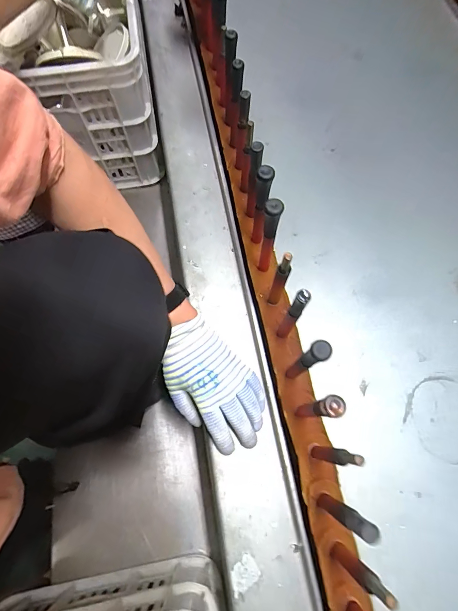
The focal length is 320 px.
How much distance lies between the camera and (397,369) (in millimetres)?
468

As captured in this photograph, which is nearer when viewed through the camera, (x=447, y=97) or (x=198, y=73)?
(x=447, y=97)

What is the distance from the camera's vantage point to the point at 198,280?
50.4 cm

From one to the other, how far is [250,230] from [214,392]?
264mm

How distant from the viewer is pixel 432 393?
1.499 ft

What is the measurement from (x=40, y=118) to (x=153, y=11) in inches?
30.49

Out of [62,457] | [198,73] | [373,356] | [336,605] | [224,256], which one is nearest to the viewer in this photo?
[336,605]

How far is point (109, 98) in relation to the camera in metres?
0.576

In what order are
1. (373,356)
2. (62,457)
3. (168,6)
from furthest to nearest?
1. (168,6)
2. (62,457)
3. (373,356)

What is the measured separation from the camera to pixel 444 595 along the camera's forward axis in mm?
371

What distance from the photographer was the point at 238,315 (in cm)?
49.1

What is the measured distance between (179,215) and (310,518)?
0.472m

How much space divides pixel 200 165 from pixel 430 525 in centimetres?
63.6

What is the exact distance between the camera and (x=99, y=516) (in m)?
0.549

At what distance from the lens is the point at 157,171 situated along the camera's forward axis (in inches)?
29.61

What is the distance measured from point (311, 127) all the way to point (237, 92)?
0.329 metres

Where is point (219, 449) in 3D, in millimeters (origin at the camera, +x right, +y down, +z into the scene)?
(-11, 180, 404)

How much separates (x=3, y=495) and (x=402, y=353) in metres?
0.535

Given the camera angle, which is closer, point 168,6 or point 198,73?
point 198,73

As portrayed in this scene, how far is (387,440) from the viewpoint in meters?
0.432

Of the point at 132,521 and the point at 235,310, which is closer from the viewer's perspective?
the point at 235,310

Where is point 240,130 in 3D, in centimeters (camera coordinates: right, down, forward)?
(1.8, -27.1, 49.9)

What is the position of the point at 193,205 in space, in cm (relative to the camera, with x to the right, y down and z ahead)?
(-6.2, -17.7, 56.9)
